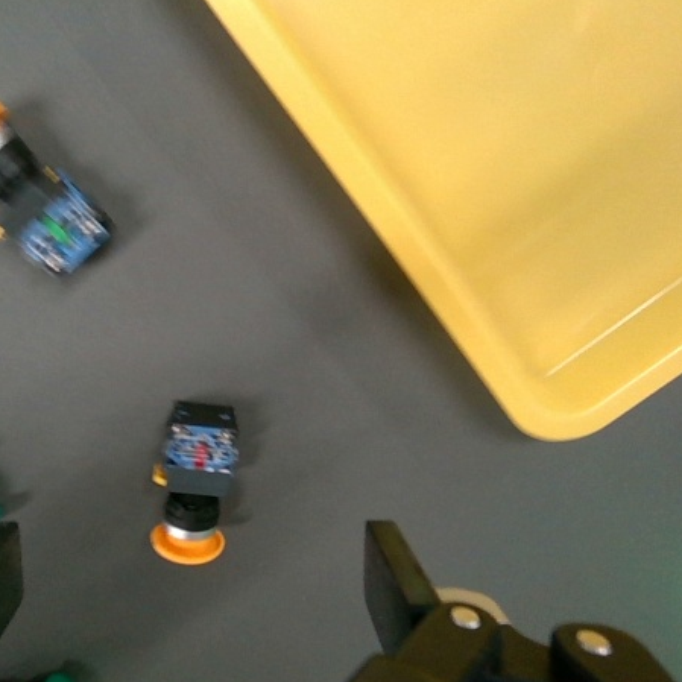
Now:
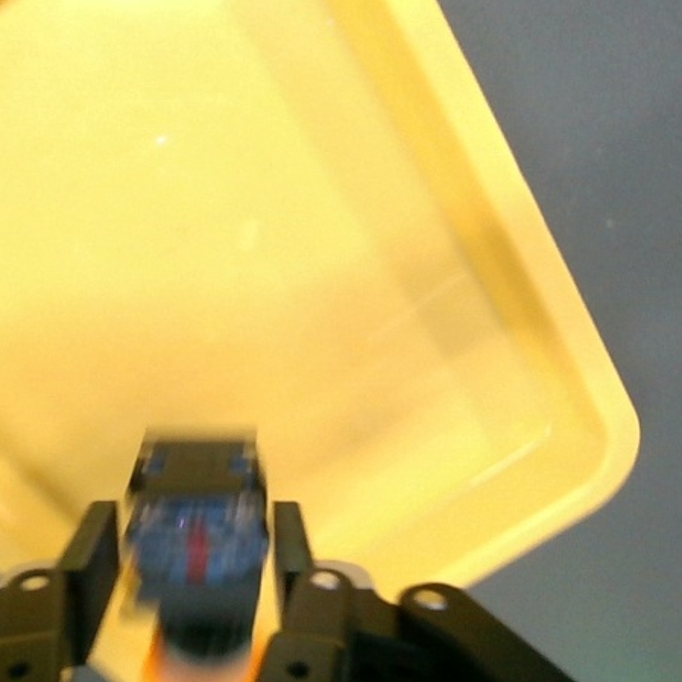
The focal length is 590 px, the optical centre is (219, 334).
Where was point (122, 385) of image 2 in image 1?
[493, 85]
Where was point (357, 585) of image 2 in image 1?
on the gripper
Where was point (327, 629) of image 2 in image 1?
on the gripper
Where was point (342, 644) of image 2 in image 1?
on the gripper
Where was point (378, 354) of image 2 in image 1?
out of view
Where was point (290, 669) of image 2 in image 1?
on the gripper
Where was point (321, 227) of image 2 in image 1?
out of view
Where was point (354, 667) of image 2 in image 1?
on the gripper
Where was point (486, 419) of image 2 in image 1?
out of view
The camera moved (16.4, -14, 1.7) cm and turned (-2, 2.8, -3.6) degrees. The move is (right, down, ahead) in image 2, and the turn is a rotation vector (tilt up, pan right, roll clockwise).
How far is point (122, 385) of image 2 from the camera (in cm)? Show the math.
Match in image 1: (493, 85)
Lens distortion: small
With the camera's turn undone = (493, 85) rotated by (2, -2.8, 3.6) degrees = (478, 83)
Disparity in x = 478 - 122 = 356 px
Pixels from centre = 478 - 219 = 259 px
Depth = (focal length × move right - pixels from centre × move ahead) / disparity = (590 × 16.4 - 259 × 1.7) / 356 = (9676 - 440.3) / 356 = 9235.7 / 356 = 25.9 cm
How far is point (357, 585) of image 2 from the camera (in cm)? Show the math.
Match in image 1: it moves with the camera, so can't triangulate
Depth by eye ≈ 12.1 cm
